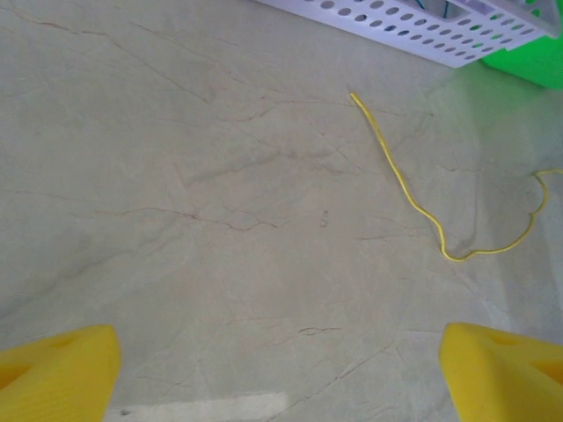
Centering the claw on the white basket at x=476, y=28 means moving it 151 millimetres right and 84 millimetres up.
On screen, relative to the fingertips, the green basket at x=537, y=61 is higher.
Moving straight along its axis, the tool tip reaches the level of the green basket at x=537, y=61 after 300 millimetres.
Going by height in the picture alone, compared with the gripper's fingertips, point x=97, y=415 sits lower.
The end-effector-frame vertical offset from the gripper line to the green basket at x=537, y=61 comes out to 58 millimetres up.
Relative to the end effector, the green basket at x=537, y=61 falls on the right.
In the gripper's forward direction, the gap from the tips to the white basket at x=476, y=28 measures 225 millimetres.
